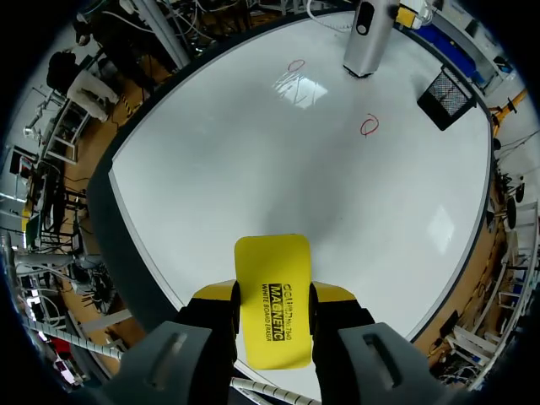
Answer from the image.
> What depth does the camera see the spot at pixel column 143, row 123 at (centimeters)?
approximately 24.4 cm
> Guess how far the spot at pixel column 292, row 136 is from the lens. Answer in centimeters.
approximately 20.6 cm
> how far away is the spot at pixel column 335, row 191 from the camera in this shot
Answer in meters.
approximately 0.192 m
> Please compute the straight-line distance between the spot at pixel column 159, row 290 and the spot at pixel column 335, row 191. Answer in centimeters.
approximately 27.1 cm
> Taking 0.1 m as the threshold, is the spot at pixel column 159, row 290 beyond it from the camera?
yes
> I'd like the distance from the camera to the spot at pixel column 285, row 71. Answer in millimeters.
approximately 226 mm
